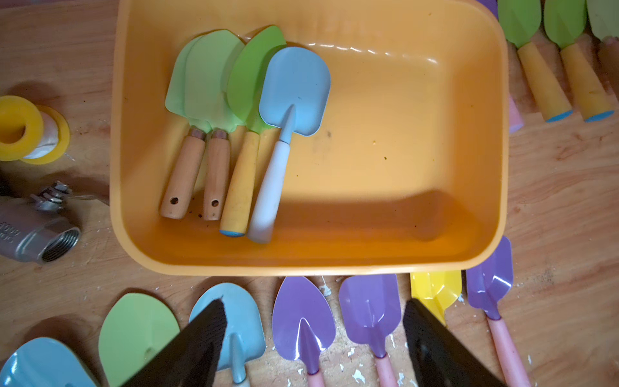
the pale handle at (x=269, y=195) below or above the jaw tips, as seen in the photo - above
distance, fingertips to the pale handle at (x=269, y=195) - 0.146 m
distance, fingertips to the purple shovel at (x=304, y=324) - 0.184 m
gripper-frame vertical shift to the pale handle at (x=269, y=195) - 0.022 m down
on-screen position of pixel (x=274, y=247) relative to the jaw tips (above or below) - above
